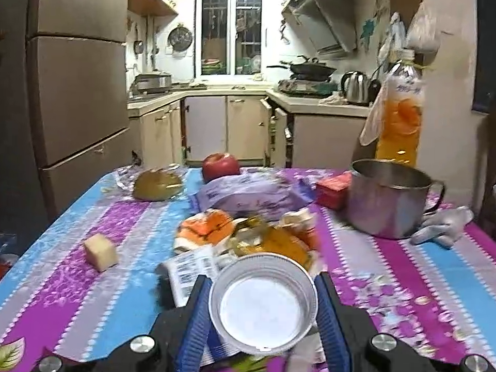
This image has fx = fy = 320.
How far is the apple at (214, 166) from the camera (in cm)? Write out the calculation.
Actual size ≈ 7.0 cm
Edge pixels: (202, 170), (238, 160)
Size in pixels = sqrt((238 - 202)^2 + (170 - 160)^2) = 37 px
Depth = focal length * actual size / size in pixels = 320 * 7.0 / 37 = 60.5 cm
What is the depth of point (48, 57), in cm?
59.6
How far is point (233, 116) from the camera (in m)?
2.941
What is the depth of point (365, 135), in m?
1.524
